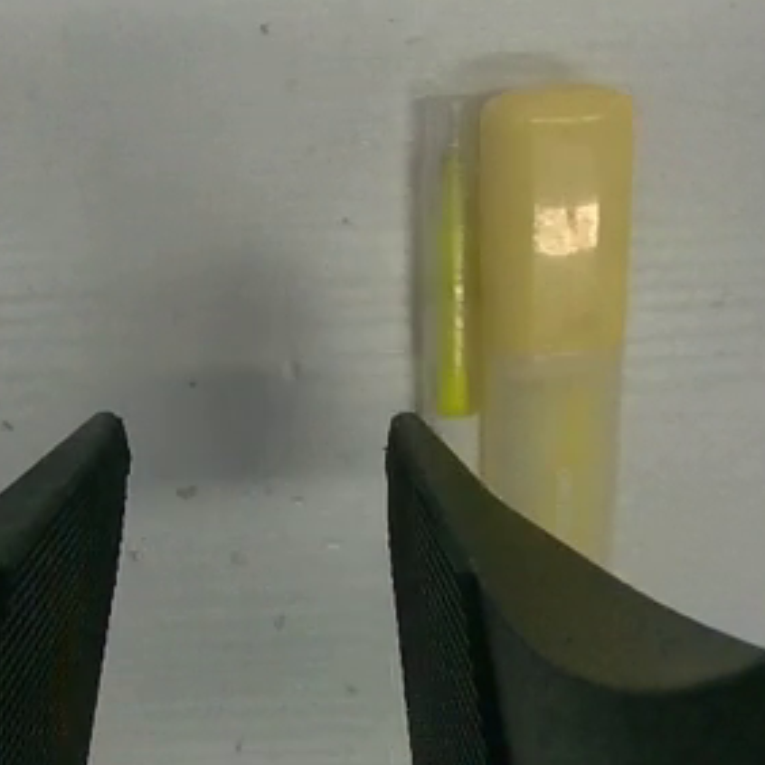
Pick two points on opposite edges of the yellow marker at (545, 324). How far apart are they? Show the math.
True size ≈ 2.3 cm
Edges: (481, 324), (622, 324)
Size in pixels = 622 - 481 = 141 px
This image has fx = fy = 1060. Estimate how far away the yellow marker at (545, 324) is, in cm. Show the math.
Depth = focal length × true size / size in pixels = 1060 × 2.3 / 141 = 17.3 cm
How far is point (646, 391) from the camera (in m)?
0.19
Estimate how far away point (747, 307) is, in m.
0.19
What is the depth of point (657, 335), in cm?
18.7
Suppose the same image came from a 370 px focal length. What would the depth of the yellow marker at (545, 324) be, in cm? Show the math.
Depth = focal length × true size / size in pixels = 370 × 2.3 / 141 = 6.0 cm
